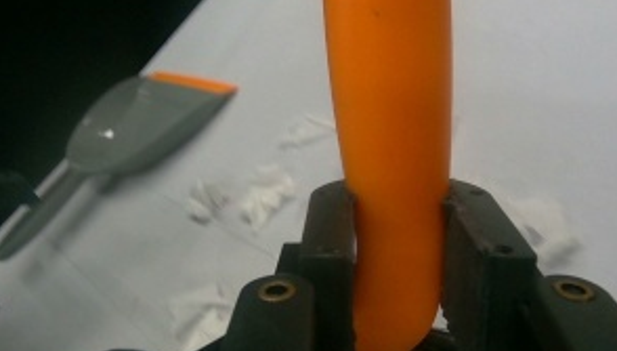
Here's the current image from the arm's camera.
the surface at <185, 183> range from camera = 41.5 centimeters
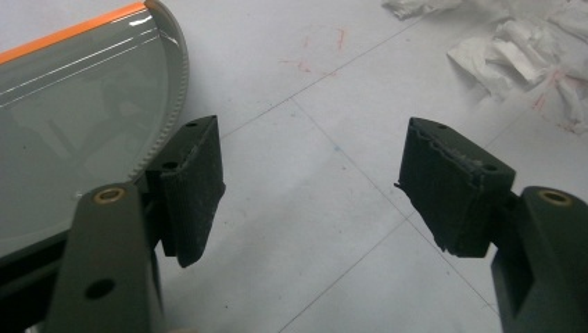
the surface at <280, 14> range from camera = 21.0 centimeters
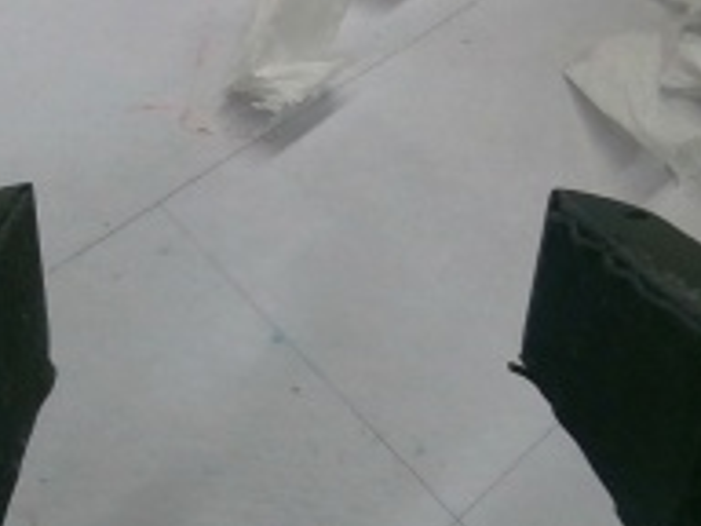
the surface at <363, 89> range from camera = 20.4 centimeters
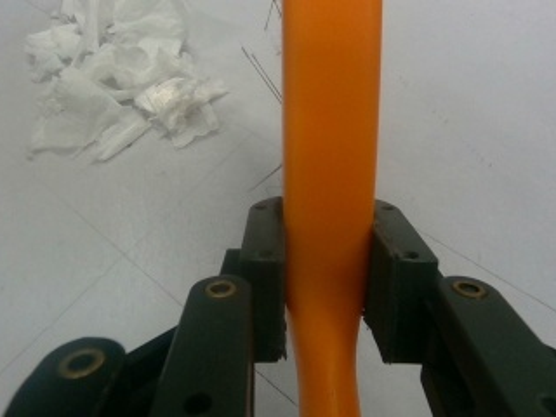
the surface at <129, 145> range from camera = 21.0 centimeters
